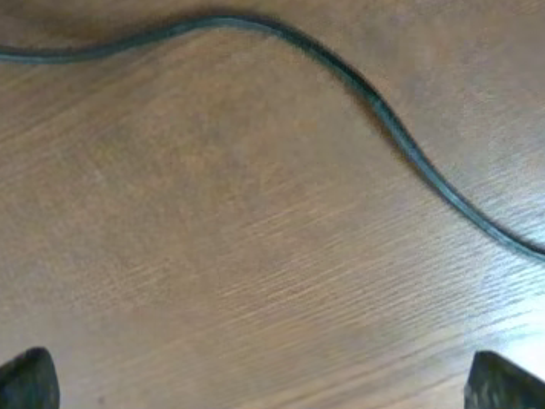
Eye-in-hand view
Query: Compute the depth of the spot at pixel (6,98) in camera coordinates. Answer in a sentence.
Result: Along the camera's viewing axis, the spot at pixel (6,98) is 206 mm out.
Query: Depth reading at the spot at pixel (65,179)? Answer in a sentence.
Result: The picture puts the spot at pixel (65,179) at a depth of 213 mm.
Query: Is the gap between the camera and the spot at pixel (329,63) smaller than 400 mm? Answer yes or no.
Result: yes
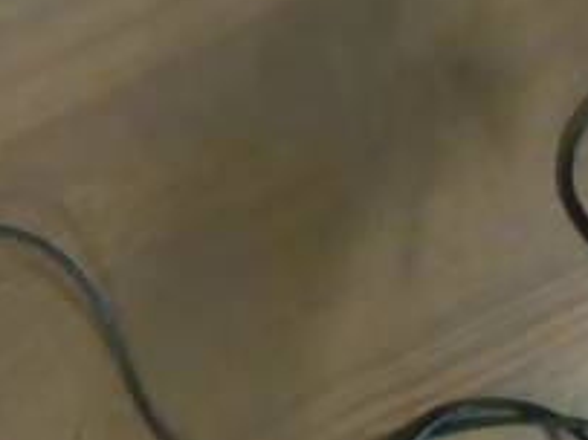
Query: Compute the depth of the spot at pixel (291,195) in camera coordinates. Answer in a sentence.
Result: Along the camera's viewing axis, the spot at pixel (291,195) is 573 mm out.
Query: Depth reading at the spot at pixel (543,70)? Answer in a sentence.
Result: The picture puts the spot at pixel (543,70) at a depth of 618 mm.
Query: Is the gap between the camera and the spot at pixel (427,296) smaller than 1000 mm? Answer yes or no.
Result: yes
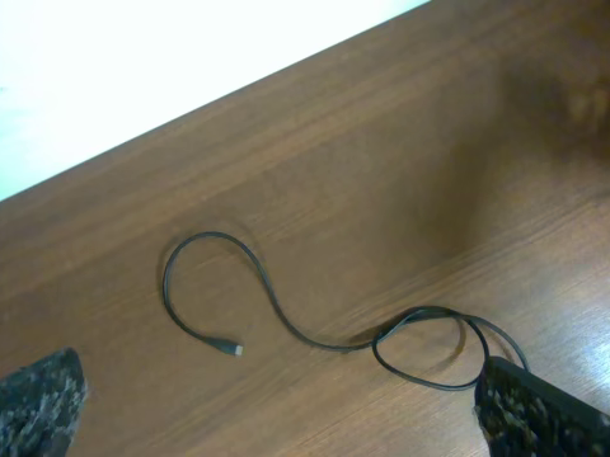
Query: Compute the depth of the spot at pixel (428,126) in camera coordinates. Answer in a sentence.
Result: Along the camera's viewing axis, the spot at pixel (428,126) is 621 mm out.
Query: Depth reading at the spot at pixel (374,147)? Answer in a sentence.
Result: The picture puts the spot at pixel (374,147) at a depth of 608 mm.
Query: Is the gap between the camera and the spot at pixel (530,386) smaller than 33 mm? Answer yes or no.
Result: no
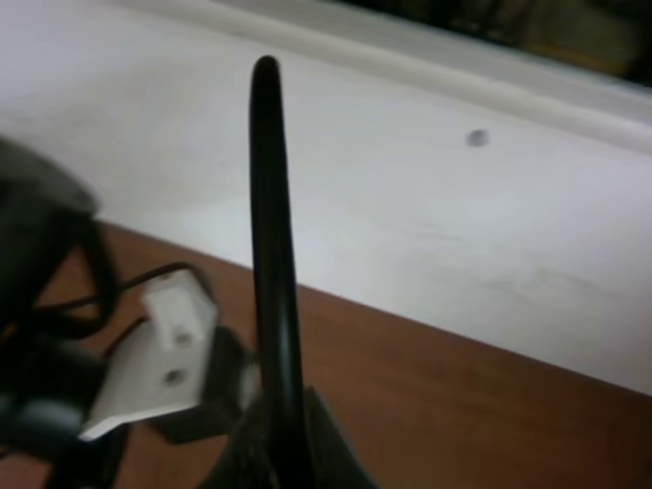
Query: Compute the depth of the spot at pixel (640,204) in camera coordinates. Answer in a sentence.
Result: Along the camera's viewing axis, the spot at pixel (640,204) is 433 mm out.
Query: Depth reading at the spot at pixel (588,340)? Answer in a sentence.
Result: The picture puts the spot at pixel (588,340) at a depth of 613 mm.
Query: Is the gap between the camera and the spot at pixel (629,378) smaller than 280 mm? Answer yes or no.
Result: no
